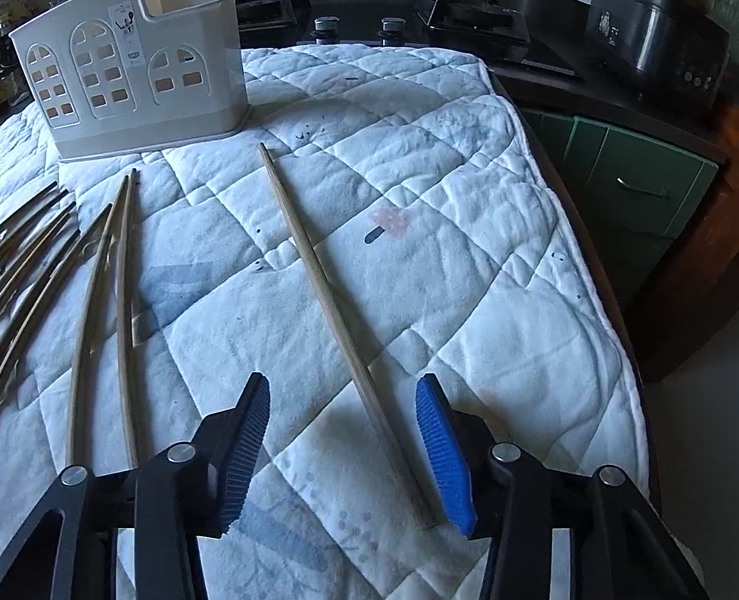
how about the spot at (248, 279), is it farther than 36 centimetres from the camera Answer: no
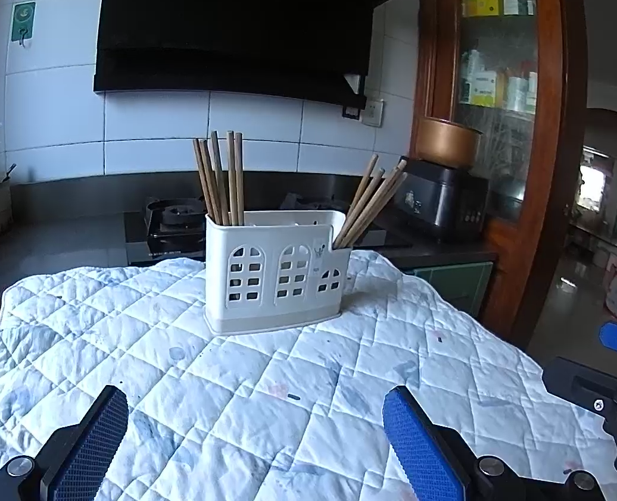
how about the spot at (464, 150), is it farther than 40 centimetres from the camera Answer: yes
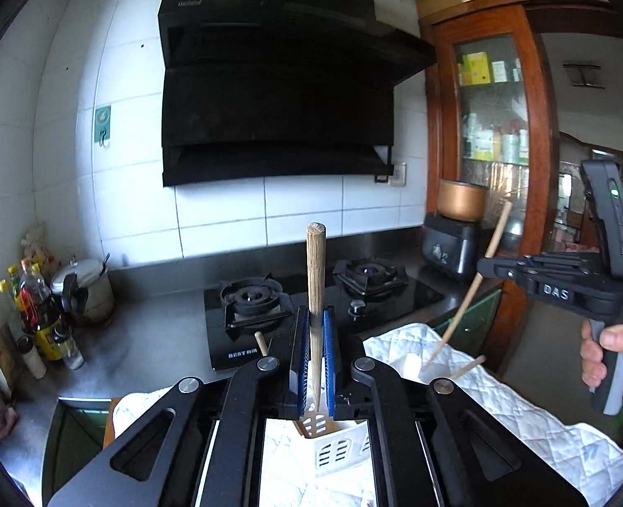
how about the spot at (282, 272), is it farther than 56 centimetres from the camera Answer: yes
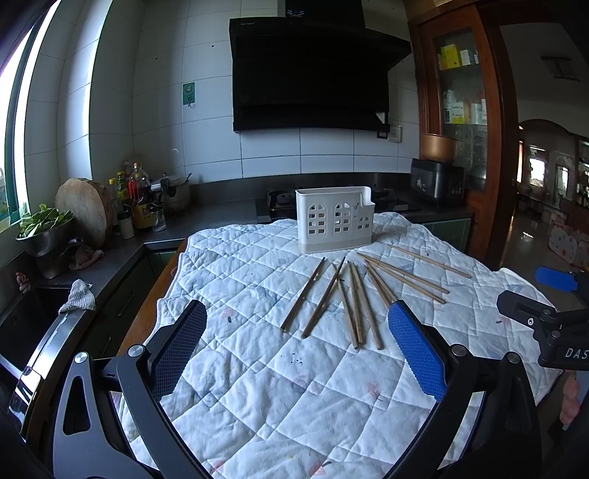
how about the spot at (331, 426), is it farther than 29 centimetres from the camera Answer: no
